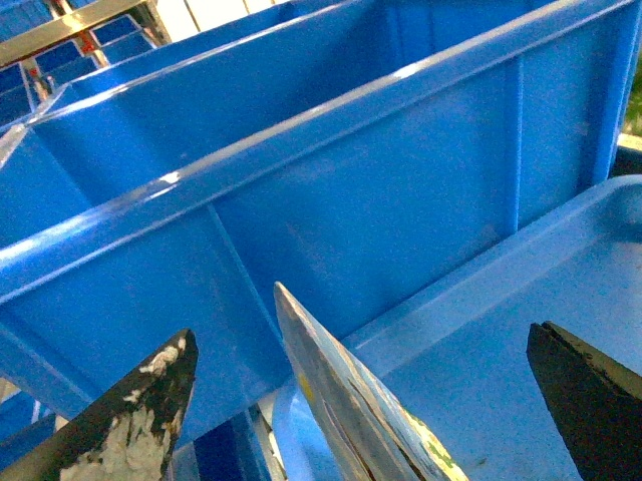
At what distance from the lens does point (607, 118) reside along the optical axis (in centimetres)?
29.3

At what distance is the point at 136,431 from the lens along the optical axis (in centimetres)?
7.2

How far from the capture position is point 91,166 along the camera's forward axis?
1.512 feet

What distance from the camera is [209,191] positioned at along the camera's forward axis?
0.611 feet

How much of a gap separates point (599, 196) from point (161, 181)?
0.304 metres

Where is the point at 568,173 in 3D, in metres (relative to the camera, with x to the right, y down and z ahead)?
(0.184, -0.059, 0.311)

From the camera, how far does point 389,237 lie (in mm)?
261

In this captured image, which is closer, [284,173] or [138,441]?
[138,441]

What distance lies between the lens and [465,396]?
0.836 feet

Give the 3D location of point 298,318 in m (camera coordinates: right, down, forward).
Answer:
(-0.011, 0.024, 0.139)

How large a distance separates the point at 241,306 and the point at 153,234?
0.212ft

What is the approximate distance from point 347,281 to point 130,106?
0.360 m

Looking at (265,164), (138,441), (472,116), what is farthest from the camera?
(472,116)

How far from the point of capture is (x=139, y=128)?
1.552 feet

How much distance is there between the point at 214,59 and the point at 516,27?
361mm

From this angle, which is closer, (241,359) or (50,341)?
(50,341)

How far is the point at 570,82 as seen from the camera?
26.2 cm

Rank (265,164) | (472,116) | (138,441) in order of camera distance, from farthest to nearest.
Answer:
(472,116) > (265,164) > (138,441)

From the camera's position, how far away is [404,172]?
0.784 ft

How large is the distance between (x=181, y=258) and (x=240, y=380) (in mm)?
98

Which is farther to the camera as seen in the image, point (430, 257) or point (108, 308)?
point (430, 257)

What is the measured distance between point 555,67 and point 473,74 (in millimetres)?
66

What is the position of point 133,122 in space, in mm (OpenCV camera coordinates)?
(-228, -148, 467)
